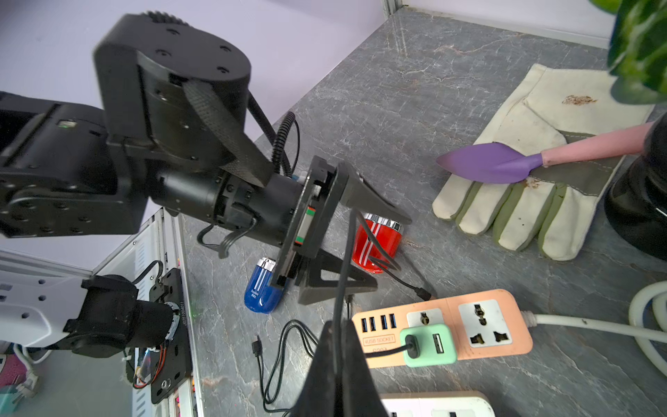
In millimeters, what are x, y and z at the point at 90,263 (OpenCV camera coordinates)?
(-632, 146, 602)

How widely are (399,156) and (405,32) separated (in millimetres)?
321

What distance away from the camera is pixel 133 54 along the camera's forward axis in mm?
94

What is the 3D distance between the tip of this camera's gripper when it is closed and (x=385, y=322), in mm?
174

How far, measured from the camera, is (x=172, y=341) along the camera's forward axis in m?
0.39

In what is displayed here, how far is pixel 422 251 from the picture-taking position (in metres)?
0.29

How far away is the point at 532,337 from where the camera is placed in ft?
0.71

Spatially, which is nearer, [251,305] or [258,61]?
[251,305]

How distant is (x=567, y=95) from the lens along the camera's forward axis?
29.8 cm

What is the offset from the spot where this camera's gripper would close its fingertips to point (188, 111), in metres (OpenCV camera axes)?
(-0.067, -0.089, 0.010)

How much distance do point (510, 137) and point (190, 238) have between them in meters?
0.60

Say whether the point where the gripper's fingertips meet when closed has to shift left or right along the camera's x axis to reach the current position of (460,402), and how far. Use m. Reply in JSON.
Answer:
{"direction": "right", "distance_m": 0.104}

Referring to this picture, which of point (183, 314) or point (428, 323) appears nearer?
point (428, 323)

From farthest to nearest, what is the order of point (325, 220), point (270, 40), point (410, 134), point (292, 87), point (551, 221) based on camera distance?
point (292, 87) → point (270, 40) → point (410, 134) → point (551, 221) → point (325, 220)

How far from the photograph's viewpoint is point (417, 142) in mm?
369

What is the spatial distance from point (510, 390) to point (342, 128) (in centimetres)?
41.1

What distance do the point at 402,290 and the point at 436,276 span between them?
42 millimetres

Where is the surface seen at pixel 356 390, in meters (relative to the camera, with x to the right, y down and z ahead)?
(0.006, 0.048, 0.064)

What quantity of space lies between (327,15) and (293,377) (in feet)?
2.17

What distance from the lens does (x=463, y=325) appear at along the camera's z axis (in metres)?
0.22

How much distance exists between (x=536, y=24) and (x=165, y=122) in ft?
1.76

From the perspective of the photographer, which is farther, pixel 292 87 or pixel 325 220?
pixel 292 87

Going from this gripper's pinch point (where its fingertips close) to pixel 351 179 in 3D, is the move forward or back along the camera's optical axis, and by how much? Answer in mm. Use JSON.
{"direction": "forward", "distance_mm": 54}

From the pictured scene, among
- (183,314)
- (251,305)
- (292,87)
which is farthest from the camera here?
(292,87)

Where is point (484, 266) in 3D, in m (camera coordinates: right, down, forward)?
(0.165, 0.066, 0.257)

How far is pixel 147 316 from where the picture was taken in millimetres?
366

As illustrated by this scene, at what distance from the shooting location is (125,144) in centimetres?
10.8
